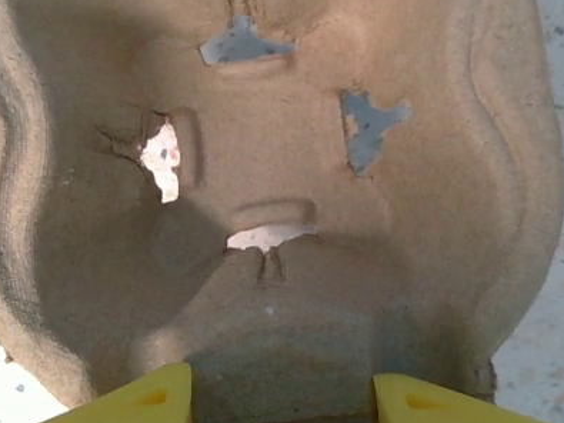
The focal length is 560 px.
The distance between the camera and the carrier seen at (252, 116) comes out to 5 in.
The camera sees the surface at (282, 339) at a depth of 4 in.
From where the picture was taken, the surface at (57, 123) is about 4 in away.
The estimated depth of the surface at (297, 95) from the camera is 5 in.
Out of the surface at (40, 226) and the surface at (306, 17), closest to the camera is the surface at (40, 226).
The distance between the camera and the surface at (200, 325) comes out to 4 in.
